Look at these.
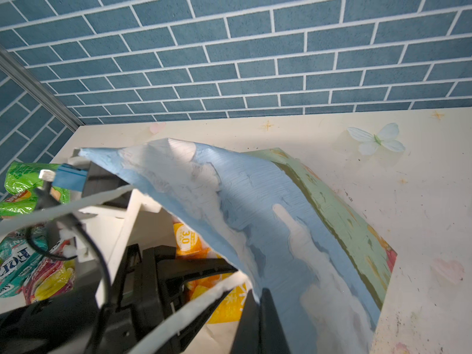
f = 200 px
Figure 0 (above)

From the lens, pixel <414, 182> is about 0.329 metres away.
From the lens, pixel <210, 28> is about 0.412 metres away.
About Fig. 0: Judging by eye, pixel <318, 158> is 0.409 metres from the camera.
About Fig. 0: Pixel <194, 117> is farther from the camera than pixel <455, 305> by 0.377 metres.
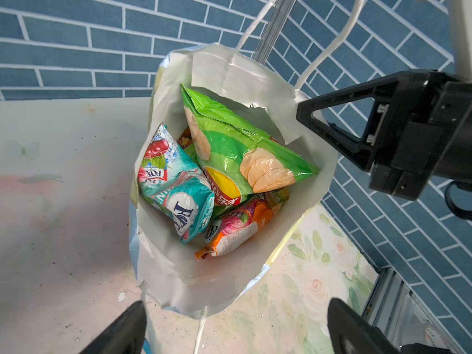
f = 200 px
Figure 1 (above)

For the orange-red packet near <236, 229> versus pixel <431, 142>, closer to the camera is pixel <431, 142>.
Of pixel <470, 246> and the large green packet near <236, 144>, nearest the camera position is the large green packet near <236, 144>.
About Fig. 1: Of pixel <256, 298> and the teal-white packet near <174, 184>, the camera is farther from pixel <256, 298>.
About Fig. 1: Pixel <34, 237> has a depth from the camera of 0.274 metres.
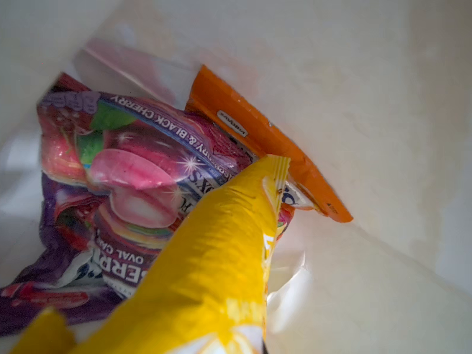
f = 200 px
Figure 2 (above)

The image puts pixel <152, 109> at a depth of 0.127 metres.
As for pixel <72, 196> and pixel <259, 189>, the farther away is pixel <72, 196>.
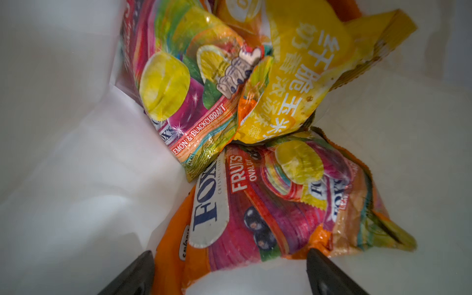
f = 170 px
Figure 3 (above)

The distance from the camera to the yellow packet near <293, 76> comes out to 0.110 metres.
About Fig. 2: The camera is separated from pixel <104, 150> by 0.122 metres.
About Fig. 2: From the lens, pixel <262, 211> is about 0.100 metres away.
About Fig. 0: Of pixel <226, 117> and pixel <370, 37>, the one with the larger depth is pixel <226, 117>.
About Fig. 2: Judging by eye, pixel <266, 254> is 0.092 metres from the camera.
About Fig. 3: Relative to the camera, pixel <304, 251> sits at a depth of 0.100 metres.
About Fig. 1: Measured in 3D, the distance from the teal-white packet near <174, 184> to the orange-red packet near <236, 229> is 0.078 metres.
